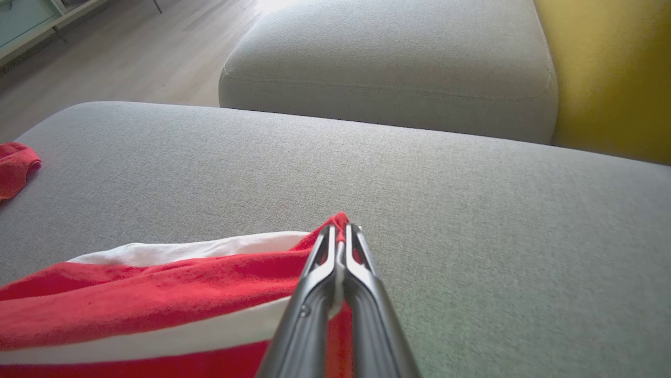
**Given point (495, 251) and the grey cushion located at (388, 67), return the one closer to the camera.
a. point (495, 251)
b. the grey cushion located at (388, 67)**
a.

